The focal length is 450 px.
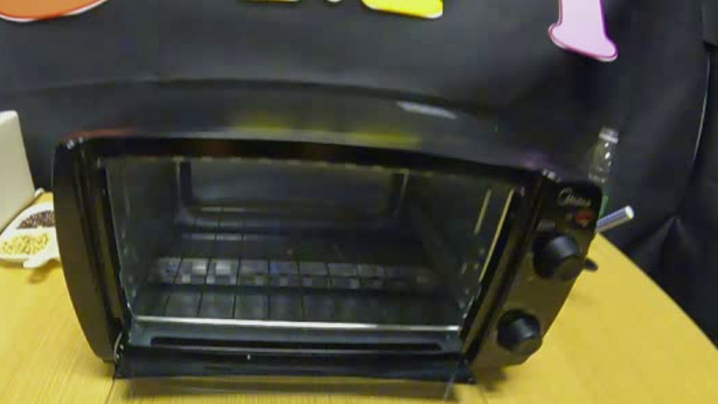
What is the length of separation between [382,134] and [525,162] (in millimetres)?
88

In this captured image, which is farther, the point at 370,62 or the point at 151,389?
the point at 370,62

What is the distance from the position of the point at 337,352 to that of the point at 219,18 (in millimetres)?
595

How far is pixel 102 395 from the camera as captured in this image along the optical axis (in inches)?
8.71

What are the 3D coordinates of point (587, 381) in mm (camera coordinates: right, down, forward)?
(208, 159, 316)

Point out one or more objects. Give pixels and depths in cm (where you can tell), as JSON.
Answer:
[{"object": "small dish", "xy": [28, 240], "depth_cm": 37.1}, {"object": "black electric oven", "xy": [303, 256]}]

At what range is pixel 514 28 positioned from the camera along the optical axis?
0.721 metres

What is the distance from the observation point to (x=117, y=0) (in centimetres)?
54.6

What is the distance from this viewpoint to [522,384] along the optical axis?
0.993 ft

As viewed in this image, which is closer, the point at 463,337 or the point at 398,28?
the point at 463,337

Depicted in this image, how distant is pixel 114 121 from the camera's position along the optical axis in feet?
0.758

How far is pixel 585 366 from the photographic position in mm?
337

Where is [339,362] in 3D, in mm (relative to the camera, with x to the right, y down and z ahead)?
(-11, 117, 265)

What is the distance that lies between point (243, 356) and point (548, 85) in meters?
0.760

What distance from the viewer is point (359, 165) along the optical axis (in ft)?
0.746

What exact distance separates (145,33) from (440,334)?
2.062ft

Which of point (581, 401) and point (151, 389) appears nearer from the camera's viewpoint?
point (151, 389)

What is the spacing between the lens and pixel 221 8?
607 mm
